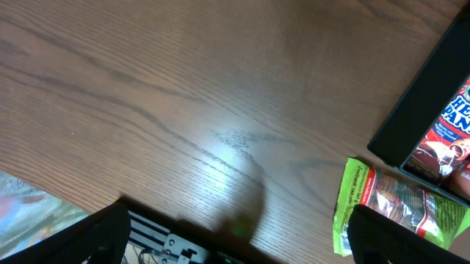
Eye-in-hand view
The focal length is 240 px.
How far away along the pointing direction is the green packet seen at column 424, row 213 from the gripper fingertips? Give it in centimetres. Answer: 14.8 cm
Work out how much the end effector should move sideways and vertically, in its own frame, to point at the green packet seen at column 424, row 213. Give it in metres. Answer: 0.233 m right, then 0.146 m down
